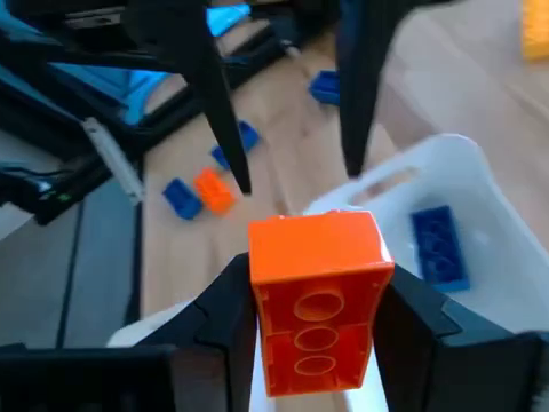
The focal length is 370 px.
[request] what depth is the surface at x=370, y=306 at
[reply] 8.8cm
[request] What's the distance between the surface at x=509, y=226 and the orange-red block near x=318, y=300?
[reply] 24.4cm
[request] Distance from the surface at x=355, y=325 to the surface at x=500, y=173?
[reply] 28.0cm
[request] What depth would a depth sensor at the camera report for the orange-red block near x=318, y=300?
[reply] 8.6cm
[request] What is the Euclidean distance between the surface at x=308, y=24 and the surface at x=370, y=306?
[reply] 53.0cm
